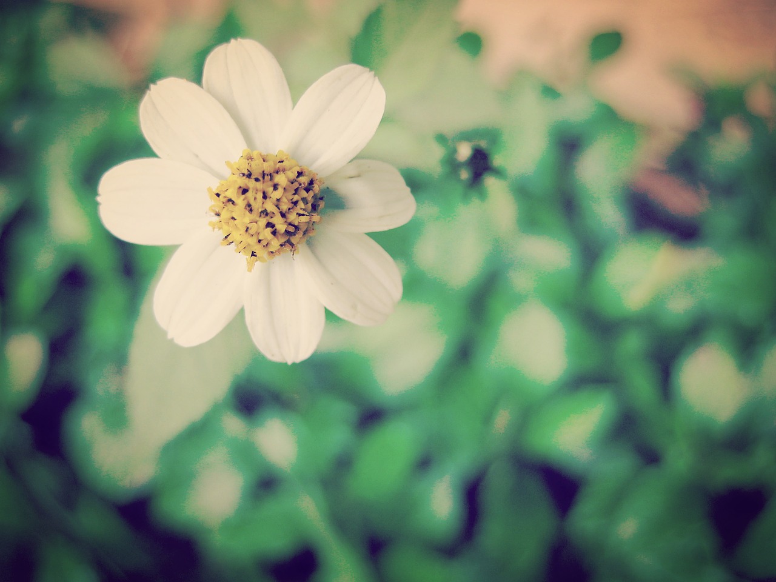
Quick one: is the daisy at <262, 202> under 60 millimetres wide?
yes
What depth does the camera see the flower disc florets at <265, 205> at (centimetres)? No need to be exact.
roughly 5 centimetres
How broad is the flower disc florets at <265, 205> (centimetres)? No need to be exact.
roughly 1 centimetre
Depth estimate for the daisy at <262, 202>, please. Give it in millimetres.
roughly 47 millimetres
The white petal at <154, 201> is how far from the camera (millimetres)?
roughly 50 millimetres
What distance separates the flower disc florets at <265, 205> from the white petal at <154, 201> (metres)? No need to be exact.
roughly 0.01 metres
